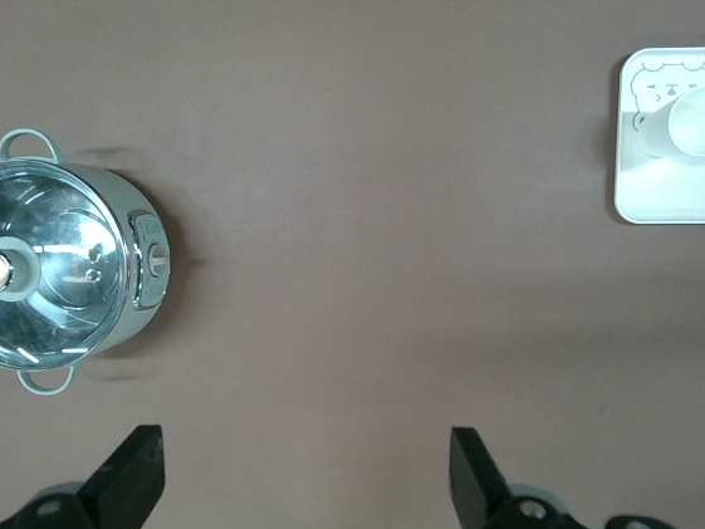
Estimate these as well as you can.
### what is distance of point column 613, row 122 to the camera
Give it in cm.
64.3

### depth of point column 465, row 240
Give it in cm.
66.0

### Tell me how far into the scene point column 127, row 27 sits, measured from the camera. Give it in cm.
64.1

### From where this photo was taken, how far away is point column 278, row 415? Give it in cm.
68.4

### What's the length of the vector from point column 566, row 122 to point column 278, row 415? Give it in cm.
55.6

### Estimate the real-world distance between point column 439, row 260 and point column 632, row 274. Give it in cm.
25.9

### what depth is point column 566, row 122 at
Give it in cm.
64.4

